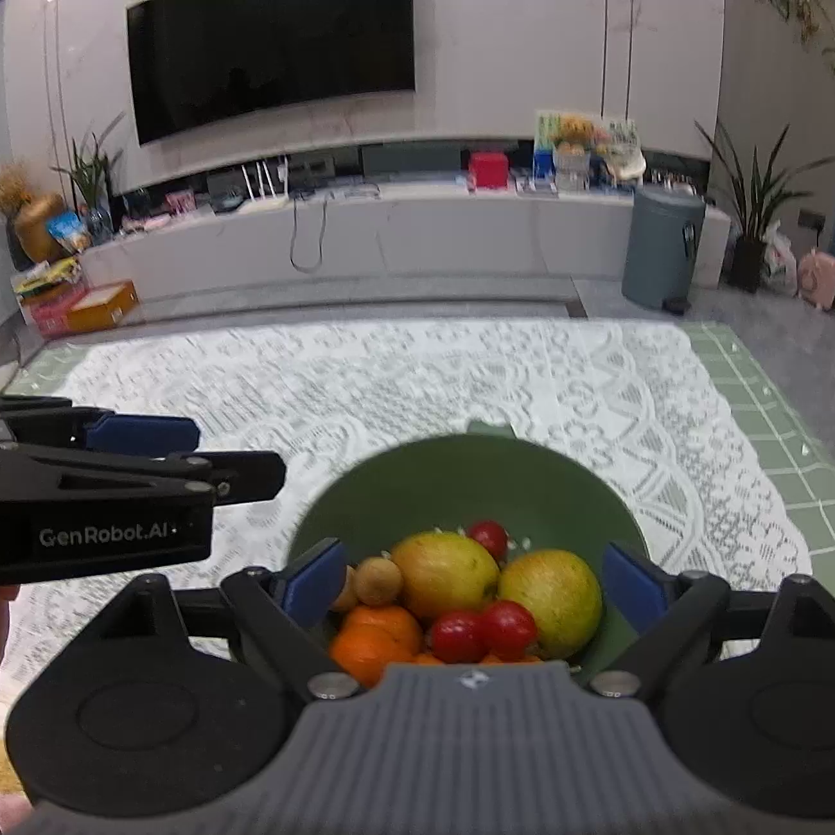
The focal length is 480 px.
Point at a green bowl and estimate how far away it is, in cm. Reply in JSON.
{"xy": [449, 482], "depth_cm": 32.7}
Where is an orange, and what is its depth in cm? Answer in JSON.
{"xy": [363, 650], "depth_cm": 21.5}
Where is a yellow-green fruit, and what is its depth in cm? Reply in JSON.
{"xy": [559, 589], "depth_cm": 25.0}
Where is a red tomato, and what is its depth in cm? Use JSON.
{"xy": [456, 633], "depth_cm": 24.1}
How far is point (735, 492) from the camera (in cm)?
38.0
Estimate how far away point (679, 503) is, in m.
0.37
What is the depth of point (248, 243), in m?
1.62
